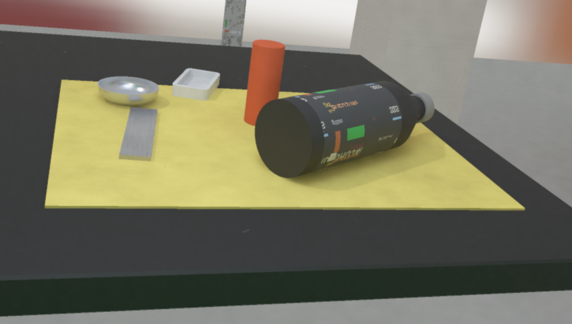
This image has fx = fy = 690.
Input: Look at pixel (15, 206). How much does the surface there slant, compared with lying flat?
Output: Around 0 deg
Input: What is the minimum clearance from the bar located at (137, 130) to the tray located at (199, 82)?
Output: Around 62 mm
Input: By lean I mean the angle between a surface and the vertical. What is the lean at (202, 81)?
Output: Around 89 deg
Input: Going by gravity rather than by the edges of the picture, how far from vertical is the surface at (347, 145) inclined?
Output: Around 4 deg
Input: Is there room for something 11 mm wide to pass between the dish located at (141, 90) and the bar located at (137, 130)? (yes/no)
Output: No
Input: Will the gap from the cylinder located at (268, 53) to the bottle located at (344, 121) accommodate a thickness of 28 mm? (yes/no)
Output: Yes
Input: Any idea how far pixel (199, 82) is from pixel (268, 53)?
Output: Around 153 mm
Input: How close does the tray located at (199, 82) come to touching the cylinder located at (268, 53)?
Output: Around 60 mm
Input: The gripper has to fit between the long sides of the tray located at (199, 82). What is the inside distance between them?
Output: Around 31 mm
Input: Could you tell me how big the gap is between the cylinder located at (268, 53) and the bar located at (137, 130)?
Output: Around 85 mm
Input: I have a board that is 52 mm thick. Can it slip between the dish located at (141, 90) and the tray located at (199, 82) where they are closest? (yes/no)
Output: No
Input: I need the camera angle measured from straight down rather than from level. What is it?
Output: Around 68 deg
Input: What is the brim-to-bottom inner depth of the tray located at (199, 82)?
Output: Around 8 mm
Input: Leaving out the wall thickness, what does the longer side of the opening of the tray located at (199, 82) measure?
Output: Around 66 mm
